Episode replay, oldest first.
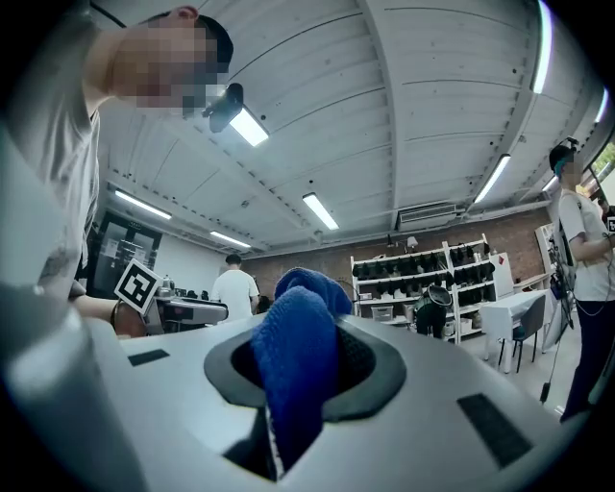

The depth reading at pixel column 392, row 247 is 9.7 ft.
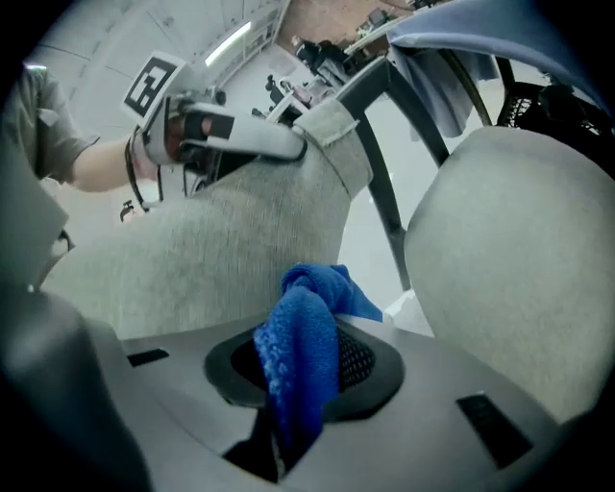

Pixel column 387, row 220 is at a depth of 0.8 ft.
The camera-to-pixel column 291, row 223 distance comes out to 0.4 ft.
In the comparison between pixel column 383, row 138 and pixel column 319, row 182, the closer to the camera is pixel column 319, row 182.
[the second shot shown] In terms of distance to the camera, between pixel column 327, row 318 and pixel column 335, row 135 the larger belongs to pixel column 335, row 135.
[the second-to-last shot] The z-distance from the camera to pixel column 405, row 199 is 8.3 ft.
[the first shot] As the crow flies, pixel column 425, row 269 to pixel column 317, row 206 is 8.0 ft.
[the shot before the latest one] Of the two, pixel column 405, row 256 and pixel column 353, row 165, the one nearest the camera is pixel column 353, row 165.
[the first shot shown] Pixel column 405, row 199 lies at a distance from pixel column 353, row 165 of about 4.9 ft.
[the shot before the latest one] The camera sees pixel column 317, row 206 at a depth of 7.1 ft.
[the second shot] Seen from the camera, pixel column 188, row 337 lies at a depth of 0.2 ft.
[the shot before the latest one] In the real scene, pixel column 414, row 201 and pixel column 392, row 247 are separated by 3.6 ft, point to point.
